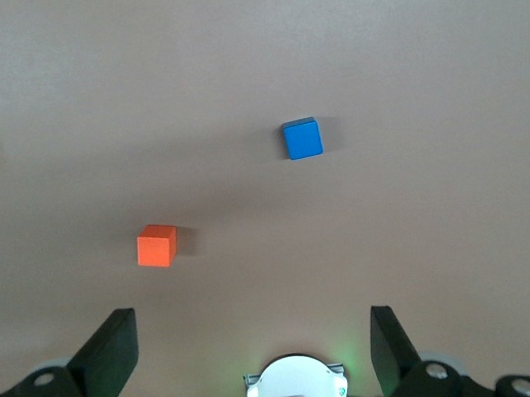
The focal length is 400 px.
**how much do i slide the jaws over and up or down so they're lined up on the blue block
[inches] Leave out the unit. Positive means right and down.**
(1.8, -2.4)

**How far forward must the end effector still travel before its fingertips draw level with the blue block in inches? Leave out the unit.**
16.5

